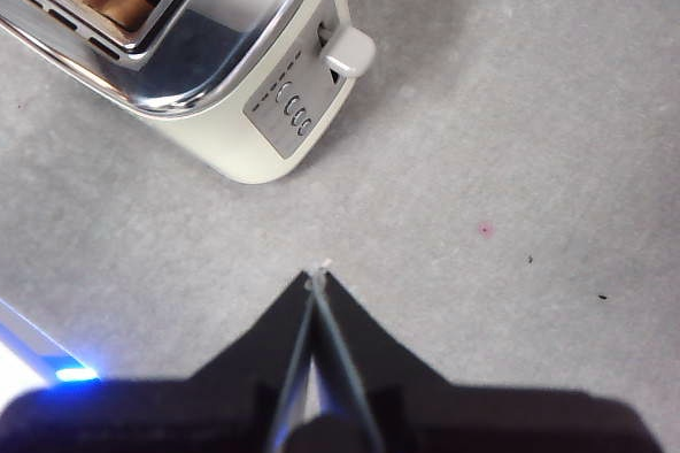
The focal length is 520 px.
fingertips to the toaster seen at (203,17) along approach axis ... 15 centimeters
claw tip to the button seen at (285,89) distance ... 18 centimeters
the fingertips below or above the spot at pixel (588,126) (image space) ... below
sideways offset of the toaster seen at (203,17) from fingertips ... left 6 centimeters
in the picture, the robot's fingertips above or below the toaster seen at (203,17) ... below
